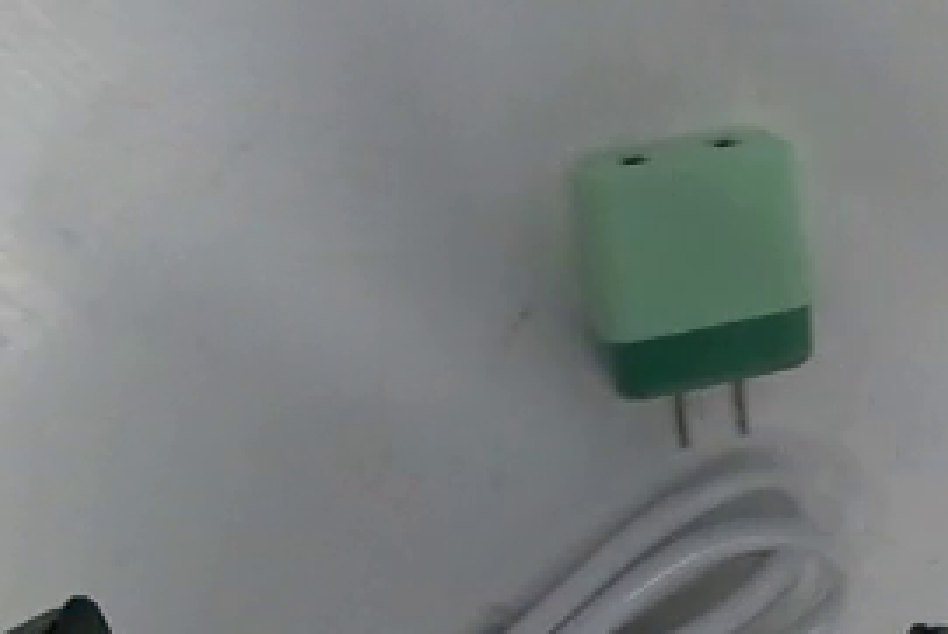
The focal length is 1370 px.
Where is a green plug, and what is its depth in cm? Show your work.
Pixel: (687, 222)
Opposite edges: (678, 139), (709, 386)
Size in the image = √((709 - 678)² + (386 - 139)²) = 249 px
Actual size ≈ 4.7 cm
Depth = focal length × actual size / size in the image = 1370 × 4.7 / 249 = 25.9 cm
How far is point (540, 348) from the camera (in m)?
0.29
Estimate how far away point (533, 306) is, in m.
0.28
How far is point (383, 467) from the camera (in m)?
0.29
